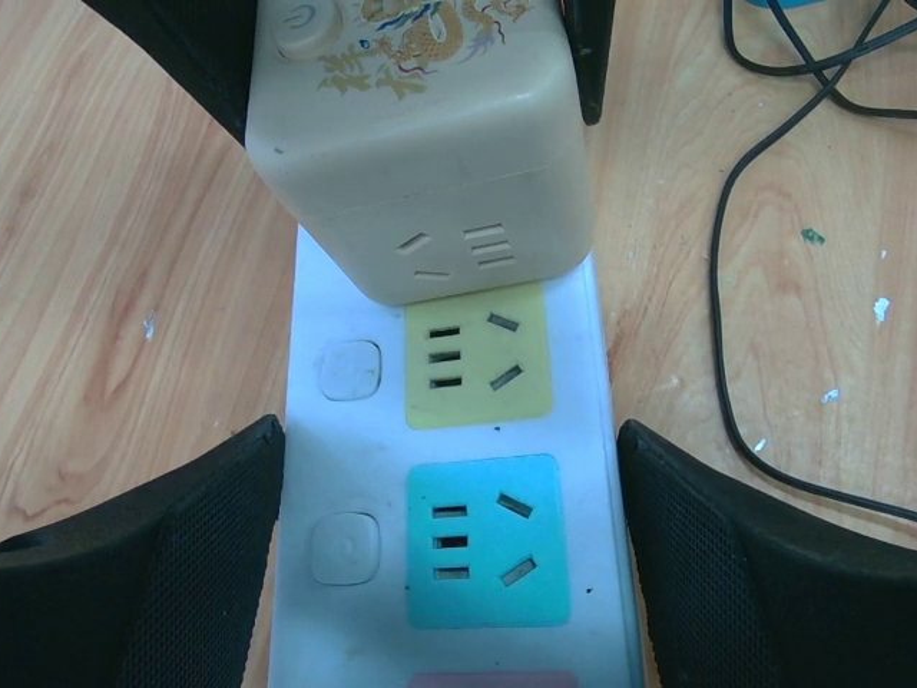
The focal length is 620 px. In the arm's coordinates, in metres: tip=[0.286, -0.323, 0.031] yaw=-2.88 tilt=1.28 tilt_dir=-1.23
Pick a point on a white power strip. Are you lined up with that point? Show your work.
White power strip: pixel (454, 588)
Spot straight below the gripper: (456, 427)
Offset right in the picture: about 0.004 m
Offset up in the picture: about -0.037 m
Picture right, in the arm's axes = (cos(yaw), sin(yaw)) = (cos(-2.88), sin(-2.88)) = (-0.966, -0.259)
Picture up, in the arm's axes = (-sin(yaw), cos(yaw)) = (0.259, -0.966)
Move = offset right * picture right + offset up * picture up = 0.004 * (-0.966, -0.259) + (-0.037) * (0.259, -0.966) = (-0.013, 0.035) m
Target = tip + move = (0.286, -0.323) + (-0.013, 0.035) = (0.273, -0.288) m
Distance to move = sqrt((-0.013)^2 + 0.035^2) = 0.037 m
Lined up (within 0.02 m)? 0.037 >= 0.02, so no
